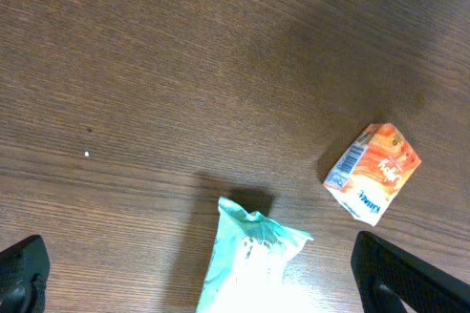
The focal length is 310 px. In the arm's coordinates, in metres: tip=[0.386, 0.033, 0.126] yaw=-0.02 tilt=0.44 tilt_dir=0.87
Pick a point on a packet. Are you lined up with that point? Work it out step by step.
Packet: pixel (368, 176)
Going straight down, the gripper lands at: (147, 166)
Error right in the image ≈ 0.179 m
Error up in the image ≈ -0.012 m
Image right, in the arm's axes = (cos(yaw), sin(yaw)) = (cos(-0.02), sin(-0.02)) = (1.000, -0.020)
Image up, in the arm's axes = (-sin(yaw), cos(yaw)) = (0.020, 1.000)
Move = error right * image right + error up * image up = 0.179 * (1.000, -0.020) + (-0.012) * (0.020, 1.000) = (0.179, -0.016) m
New position = tip + move = (0.386, 0.033) + (0.179, -0.016) = (0.565, 0.017) m
Distance to move = sqrt(0.179^2 + (-0.016)^2) = 0.180 m
Lined up (within 0.02 m)? 0.180 >= 0.02, so no
